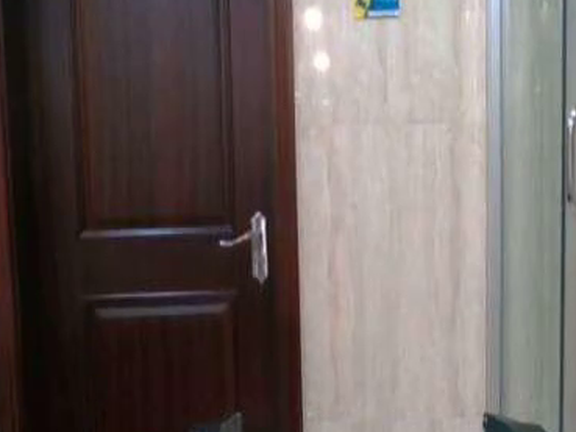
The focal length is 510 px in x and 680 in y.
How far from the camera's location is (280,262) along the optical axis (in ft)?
4.310

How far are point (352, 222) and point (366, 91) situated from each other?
0.261m

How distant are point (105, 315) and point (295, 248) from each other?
22.77 inches

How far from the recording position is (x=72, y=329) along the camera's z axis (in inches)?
57.99

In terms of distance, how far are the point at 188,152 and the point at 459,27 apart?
78.2 cm

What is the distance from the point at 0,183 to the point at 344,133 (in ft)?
2.928

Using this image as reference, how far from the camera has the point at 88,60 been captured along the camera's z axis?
1480 millimetres

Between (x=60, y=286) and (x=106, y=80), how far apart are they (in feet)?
1.489

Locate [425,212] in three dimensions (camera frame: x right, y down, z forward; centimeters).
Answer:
(36.7, -0.7, 130.9)

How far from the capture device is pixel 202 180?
1450 millimetres

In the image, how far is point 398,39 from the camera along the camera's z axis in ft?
4.342

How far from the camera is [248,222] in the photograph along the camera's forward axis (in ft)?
4.713

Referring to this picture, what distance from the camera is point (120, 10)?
1474 millimetres

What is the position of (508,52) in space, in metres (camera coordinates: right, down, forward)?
(0.565, -0.316, 1.258)

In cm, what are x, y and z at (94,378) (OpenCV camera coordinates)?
(-54.7, 34.9, 146.8)

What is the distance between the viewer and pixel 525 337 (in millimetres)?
1221

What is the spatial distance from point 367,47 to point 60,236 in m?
0.939

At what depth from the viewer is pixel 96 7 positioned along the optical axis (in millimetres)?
1480
